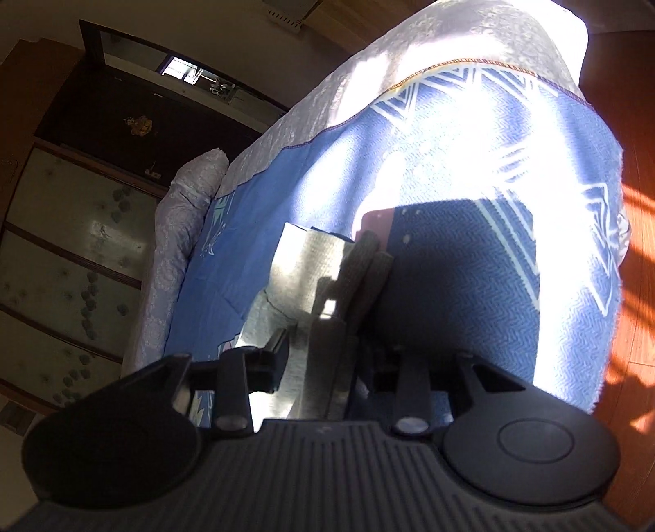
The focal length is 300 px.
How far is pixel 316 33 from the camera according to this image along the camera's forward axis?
121.3 centimetres

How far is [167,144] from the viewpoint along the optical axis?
2.236 meters

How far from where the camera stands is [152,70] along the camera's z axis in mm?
2226

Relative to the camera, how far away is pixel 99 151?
1.871 m

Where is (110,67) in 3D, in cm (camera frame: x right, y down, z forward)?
(-201.5, -189.2, 194.7)

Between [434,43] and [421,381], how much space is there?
21.3 cm

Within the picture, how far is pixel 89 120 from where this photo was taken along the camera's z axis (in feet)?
5.984

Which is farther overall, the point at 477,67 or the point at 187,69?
the point at 187,69

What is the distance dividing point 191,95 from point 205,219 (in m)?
2.244

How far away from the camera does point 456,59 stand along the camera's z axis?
0.458ft

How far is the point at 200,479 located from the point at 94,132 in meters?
2.828

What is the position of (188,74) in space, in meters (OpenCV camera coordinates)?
(-1.368, -1.977, 2.520)

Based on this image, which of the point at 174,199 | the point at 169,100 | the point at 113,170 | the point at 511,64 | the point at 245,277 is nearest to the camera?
the point at 511,64

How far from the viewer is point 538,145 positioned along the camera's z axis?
0.330 ft

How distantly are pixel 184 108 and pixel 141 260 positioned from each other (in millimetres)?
1456

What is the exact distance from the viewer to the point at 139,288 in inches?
79.95

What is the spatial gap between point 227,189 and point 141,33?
1789 millimetres

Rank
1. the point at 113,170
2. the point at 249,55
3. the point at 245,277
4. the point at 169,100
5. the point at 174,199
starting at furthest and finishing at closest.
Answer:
the point at 169,100 > the point at 113,170 > the point at 249,55 > the point at 174,199 > the point at 245,277

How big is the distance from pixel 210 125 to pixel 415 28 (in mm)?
2756

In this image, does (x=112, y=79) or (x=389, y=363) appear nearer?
(x=389, y=363)

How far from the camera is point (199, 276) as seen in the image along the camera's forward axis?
27.65 inches

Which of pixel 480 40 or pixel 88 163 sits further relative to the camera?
pixel 88 163

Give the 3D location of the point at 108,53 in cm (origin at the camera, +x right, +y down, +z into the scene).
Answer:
(-211.1, -210.1, 193.6)
